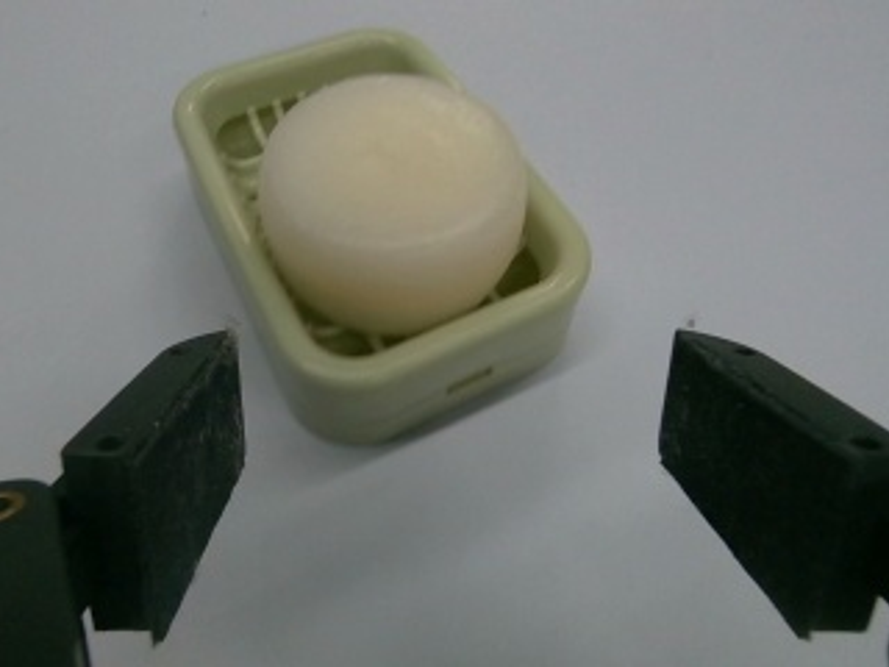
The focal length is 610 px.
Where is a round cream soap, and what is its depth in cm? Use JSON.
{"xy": [395, 173], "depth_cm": 14.1}
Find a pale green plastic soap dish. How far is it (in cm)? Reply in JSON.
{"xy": [370, 384], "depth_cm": 13.6}
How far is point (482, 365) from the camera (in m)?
0.152
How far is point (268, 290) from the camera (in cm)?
14.7
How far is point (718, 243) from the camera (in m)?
0.196
